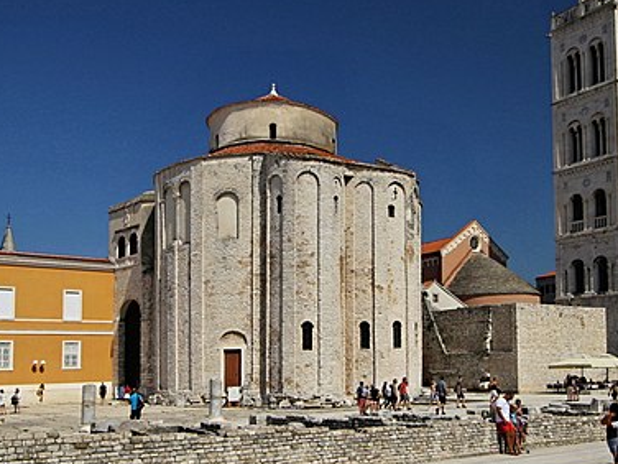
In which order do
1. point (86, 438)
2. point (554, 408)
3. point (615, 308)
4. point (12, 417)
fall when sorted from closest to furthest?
point (86, 438) < point (554, 408) < point (12, 417) < point (615, 308)

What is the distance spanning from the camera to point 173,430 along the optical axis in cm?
1925

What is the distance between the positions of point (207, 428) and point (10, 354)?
1006 inches

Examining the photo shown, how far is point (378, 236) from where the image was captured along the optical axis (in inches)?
1676

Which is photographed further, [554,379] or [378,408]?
[554,379]

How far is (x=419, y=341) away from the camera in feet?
146

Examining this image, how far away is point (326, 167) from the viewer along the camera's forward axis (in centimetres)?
4122

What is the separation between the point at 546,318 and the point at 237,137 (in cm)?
1968

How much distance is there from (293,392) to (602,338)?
75.7 feet

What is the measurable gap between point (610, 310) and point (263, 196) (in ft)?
93.8

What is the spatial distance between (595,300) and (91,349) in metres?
33.3

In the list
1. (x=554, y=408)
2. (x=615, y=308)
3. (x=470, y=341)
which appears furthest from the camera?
(x=615, y=308)

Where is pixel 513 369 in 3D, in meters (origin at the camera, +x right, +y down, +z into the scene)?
(10.70, 7.16, 46.23)

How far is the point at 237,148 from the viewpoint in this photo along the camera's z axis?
45.2 meters

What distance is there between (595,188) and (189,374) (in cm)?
3394

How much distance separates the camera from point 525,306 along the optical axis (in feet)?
155

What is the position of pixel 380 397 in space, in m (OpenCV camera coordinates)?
(3.17, 7.30, 39.29)

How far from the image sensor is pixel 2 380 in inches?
1639

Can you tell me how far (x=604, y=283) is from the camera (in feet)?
195

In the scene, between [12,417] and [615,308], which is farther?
[615,308]

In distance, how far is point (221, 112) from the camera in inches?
1893

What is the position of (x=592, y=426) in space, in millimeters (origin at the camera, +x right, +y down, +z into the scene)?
(7283, 4991, 22743)

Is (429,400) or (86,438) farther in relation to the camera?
(429,400)
